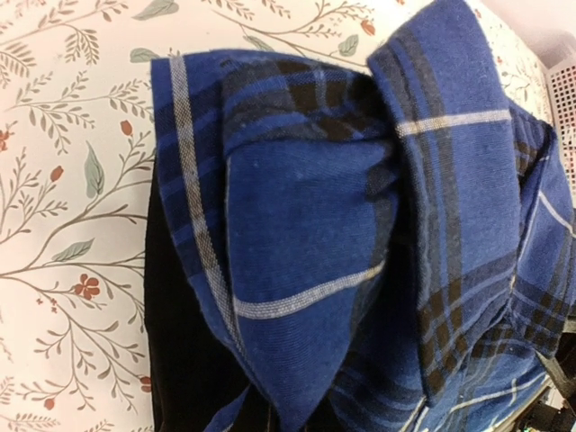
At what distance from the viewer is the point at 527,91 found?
371 millimetres

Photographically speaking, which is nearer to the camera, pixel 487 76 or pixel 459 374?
pixel 487 76

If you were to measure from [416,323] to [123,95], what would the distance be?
18.8 centimetres

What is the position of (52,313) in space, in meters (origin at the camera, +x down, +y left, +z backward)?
(0.061, 0.140, -0.141)

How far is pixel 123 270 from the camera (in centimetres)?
16.0

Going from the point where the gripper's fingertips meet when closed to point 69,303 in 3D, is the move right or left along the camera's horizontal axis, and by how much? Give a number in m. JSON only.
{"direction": "left", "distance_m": 0.128}

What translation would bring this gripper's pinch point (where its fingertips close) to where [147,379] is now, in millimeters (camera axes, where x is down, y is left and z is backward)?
(55, 89, -69)

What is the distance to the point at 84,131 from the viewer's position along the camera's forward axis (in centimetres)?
15.0

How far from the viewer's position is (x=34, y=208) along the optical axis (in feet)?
0.452

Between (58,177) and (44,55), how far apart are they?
0.082 metres

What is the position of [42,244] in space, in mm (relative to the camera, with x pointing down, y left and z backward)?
(19, 141, -140)

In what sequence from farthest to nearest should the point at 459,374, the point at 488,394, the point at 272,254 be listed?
the point at 488,394 → the point at 459,374 → the point at 272,254

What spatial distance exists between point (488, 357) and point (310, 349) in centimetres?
13.3

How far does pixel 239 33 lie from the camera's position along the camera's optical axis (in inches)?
7.33

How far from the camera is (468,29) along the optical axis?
68 mm

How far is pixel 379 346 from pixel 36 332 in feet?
0.627

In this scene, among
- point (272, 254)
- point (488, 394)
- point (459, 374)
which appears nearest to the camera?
point (272, 254)

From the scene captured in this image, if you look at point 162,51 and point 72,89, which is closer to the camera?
point 72,89

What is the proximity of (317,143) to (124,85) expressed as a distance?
154 mm

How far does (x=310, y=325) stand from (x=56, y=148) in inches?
6.76

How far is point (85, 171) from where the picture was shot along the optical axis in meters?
0.151

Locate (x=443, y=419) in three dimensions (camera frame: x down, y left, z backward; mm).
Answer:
(118, -90, -131)

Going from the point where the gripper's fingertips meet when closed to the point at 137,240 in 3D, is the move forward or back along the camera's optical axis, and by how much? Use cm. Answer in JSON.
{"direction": "forward", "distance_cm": 7.0}

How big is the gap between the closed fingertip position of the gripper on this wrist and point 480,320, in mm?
78

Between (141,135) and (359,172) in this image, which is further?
(141,135)

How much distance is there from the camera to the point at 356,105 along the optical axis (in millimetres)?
72

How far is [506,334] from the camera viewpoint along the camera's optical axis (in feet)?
0.436
